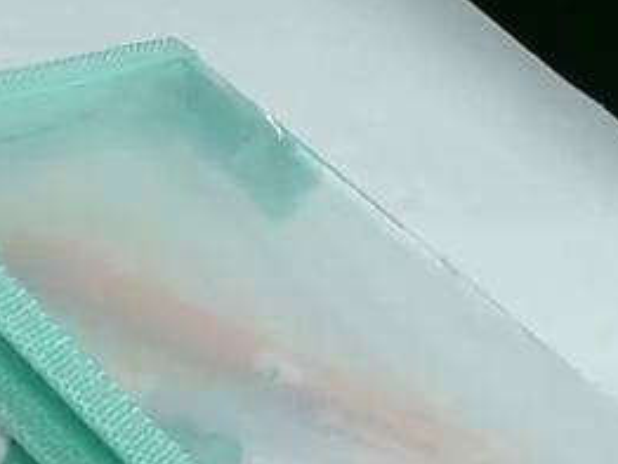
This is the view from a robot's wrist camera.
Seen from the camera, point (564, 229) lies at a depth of 36.9 centimeters.
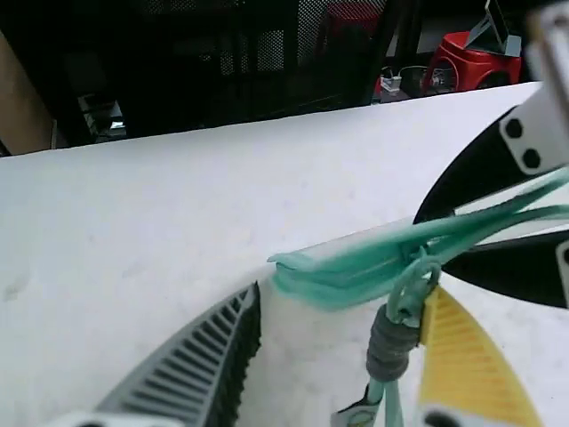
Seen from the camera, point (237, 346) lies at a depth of 10.3 centimeters.
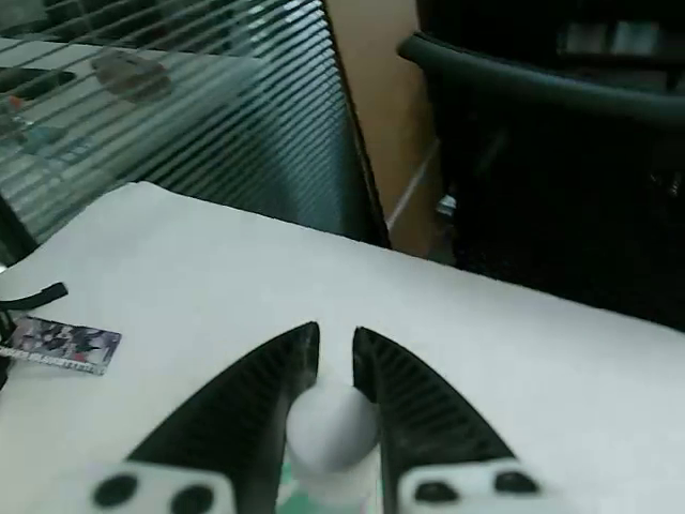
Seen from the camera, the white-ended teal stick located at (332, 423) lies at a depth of 11.8 centimeters.
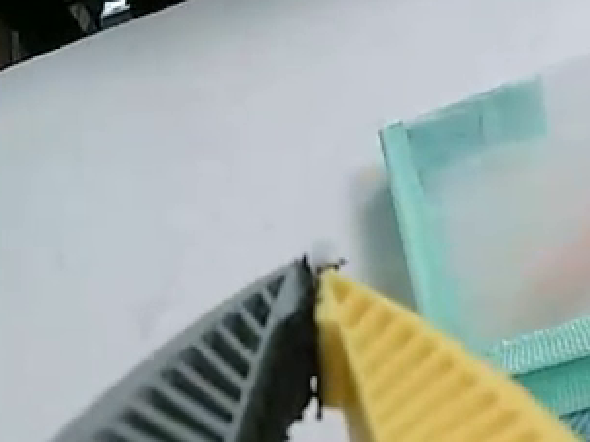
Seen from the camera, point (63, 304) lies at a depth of 33.1 centimeters.
